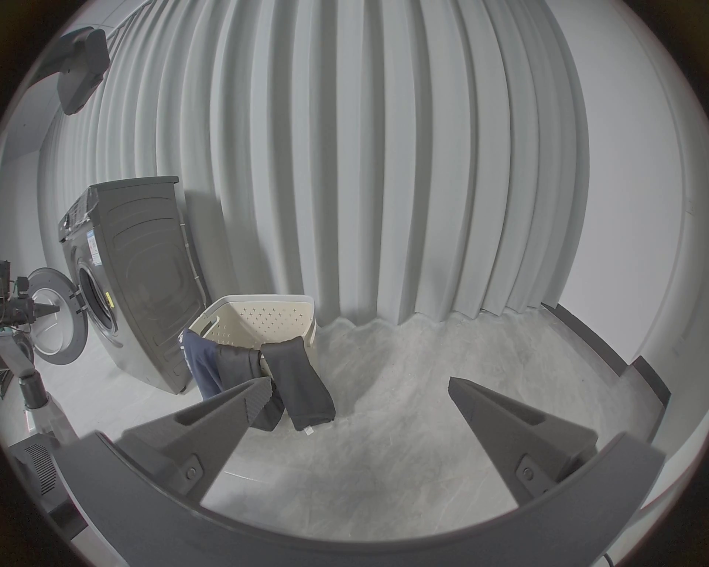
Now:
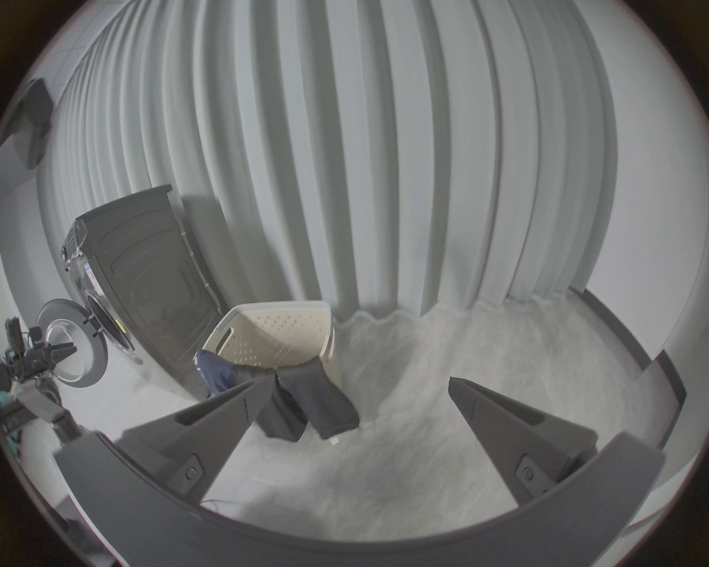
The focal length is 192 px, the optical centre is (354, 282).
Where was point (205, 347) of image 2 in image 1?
[191, 328]
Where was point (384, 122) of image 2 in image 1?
[375, 145]
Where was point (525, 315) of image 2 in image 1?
[498, 328]
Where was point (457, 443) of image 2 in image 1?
[432, 440]
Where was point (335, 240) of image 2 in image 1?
[323, 246]
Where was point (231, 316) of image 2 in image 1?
[218, 305]
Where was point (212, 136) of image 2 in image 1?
[223, 138]
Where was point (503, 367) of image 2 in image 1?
[476, 372]
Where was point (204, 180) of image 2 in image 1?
[208, 178]
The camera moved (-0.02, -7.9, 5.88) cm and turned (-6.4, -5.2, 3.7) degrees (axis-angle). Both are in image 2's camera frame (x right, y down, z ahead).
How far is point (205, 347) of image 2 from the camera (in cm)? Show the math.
Same point in image 1: (191, 328)
Lens distortion: too large to triangulate
Estimated depth ≈ 46.7 cm
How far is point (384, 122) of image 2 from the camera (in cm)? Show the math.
Same point in image 1: (375, 145)
Lens distortion: too large to triangulate
Estimated depth ≈ 55.0 cm
